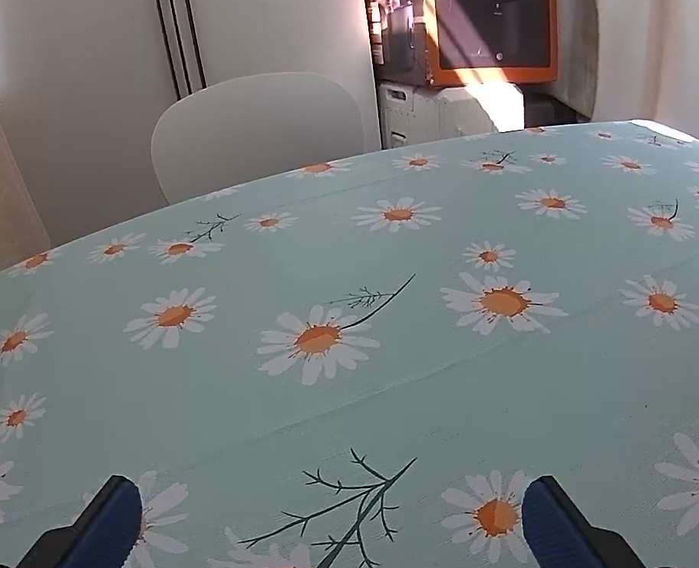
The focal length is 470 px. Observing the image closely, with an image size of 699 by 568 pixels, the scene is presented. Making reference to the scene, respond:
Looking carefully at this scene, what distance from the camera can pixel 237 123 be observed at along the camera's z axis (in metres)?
0.802

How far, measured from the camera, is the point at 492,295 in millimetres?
263

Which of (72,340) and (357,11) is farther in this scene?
(357,11)

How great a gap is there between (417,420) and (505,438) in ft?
0.124

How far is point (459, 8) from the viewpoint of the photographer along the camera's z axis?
3.139 feet

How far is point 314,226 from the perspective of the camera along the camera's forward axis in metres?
0.363

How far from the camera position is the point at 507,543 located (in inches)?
5.42

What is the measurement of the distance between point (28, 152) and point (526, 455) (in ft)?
3.971

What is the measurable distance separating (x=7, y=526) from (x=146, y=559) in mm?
80

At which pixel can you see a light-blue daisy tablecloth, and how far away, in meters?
(408,341), 0.236 meters

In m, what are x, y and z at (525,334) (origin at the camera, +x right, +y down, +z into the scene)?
(0.091, 0.024, 0.232)

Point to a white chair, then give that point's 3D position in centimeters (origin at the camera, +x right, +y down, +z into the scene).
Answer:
(266,126), at (-14.7, -29.0, 82.1)

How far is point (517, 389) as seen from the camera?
200mm

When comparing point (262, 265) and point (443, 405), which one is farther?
point (262, 265)

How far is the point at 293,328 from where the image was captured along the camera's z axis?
0.834 feet

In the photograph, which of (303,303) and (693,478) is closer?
(693,478)

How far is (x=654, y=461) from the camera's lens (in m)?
0.155

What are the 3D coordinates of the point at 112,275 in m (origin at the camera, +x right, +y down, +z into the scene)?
(-0.186, -0.011, 0.340)

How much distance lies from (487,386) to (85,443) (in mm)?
193
